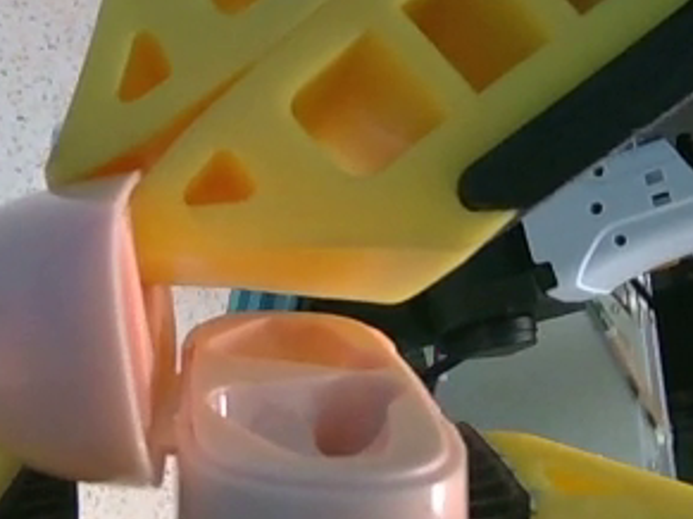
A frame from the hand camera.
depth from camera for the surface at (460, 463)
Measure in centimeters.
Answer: 7.7
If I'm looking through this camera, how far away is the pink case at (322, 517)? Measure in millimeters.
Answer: 68
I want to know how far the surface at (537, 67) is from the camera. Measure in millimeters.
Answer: 78
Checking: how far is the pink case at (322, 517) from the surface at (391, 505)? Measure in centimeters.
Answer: 0.5
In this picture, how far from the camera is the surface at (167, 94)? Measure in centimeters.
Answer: 8.1
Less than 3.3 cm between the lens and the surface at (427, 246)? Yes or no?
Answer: No
